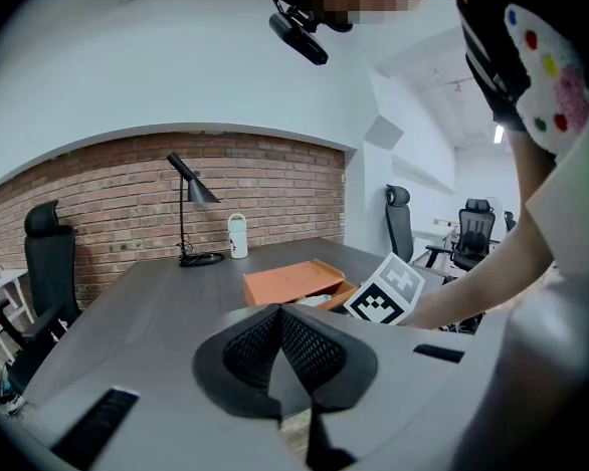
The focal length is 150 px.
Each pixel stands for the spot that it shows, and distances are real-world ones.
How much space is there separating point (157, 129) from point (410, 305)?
1049 millimetres

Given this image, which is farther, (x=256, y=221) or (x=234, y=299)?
(x=256, y=221)

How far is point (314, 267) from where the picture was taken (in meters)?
0.468

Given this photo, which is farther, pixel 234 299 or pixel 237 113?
pixel 237 113

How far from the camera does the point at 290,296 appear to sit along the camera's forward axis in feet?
1.082

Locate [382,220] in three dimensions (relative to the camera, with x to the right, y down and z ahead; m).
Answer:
(0.747, -0.122, 1.192)

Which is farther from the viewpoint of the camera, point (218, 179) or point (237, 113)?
point (218, 179)

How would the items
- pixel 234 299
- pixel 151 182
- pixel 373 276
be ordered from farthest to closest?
1. pixel 151 182
2. pixel 234 299
3. pixel 373 276

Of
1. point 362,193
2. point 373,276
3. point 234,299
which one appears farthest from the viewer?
point 362,193

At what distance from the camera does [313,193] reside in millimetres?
1067

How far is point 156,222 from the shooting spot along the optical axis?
625mm

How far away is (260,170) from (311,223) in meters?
0.514

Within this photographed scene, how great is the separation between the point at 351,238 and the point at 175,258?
1.255m

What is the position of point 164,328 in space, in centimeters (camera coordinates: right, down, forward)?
(-30.6, 23.0, 25.8)

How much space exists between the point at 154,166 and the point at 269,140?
69.1cm

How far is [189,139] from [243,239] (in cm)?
63.9

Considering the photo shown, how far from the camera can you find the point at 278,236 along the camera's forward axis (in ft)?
3.269

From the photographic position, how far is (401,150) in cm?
142.8

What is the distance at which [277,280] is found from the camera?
1.282 ft

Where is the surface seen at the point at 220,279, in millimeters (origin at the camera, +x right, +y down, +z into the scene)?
(-276, 169, 522)

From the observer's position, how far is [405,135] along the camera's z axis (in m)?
1.482

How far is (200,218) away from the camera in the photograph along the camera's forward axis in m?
0.742

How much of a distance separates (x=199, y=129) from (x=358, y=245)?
1.328 metres
